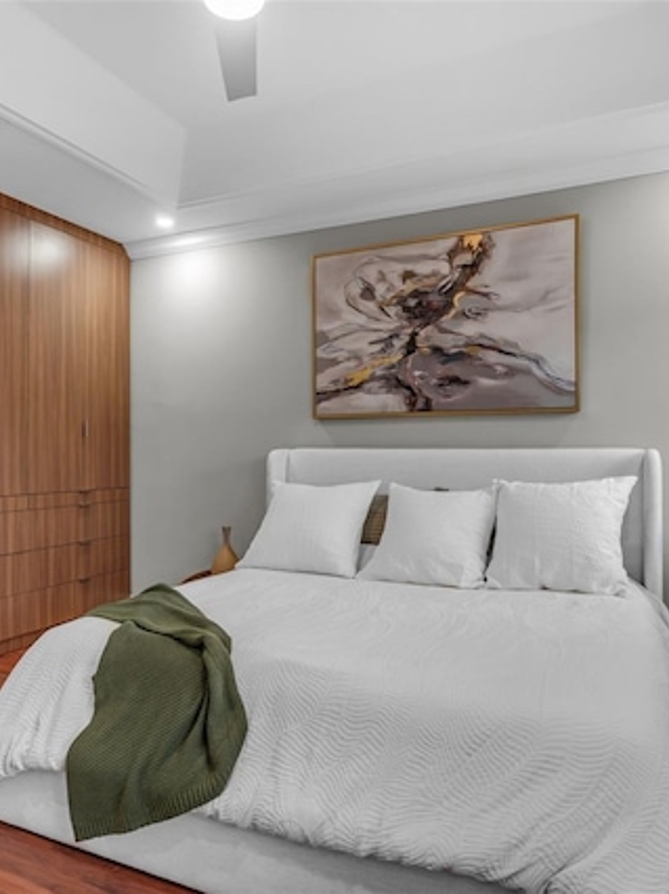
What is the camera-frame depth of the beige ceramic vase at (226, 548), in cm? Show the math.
Edge pixels: (229, 526), (216, 575)
Real size across the line of sight: about 30.6 cm
Size in pixels = sqrt((229 - 216)^2 + (575 - 526)^2) = 51 px
Focal length: about 670 px
Depth = focal length * real size / size in pixels = 670 * 30.6 / 51 = 402.0 cm
